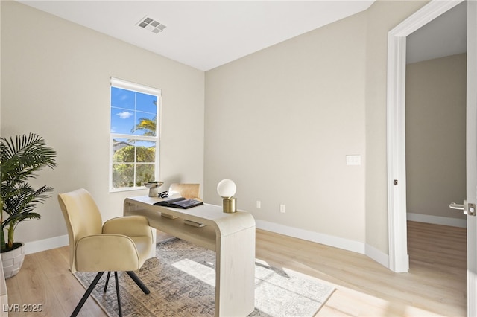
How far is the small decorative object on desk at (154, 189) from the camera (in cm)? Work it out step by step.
Edges: (144, 183), (163, 183)
Actual span ≈ 18.3 cm
Apparent span = 163 - 144 = 19 px
Focal length ≈ 240 px
Depth = focal length * actual span / apparent span = 240 * 18.3 / 19 = 231.2 cm
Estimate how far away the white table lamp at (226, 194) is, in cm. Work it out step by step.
Edges: (226, 178), (226, 213)
Actual span ≈ 24.6 cm
Apparent span = 213 - 178 = 35 px
Depth = focal length * actual span / apparent span = 240 * 24.6 / 35 = 168.7 cm
